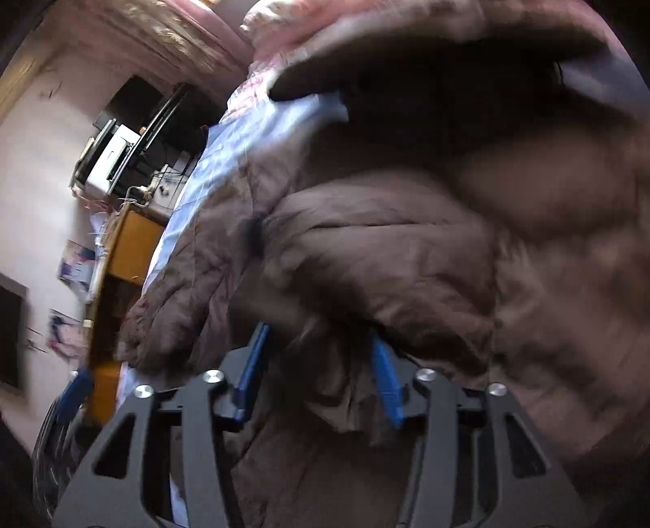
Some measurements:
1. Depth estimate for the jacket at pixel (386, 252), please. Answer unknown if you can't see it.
3.8 in.
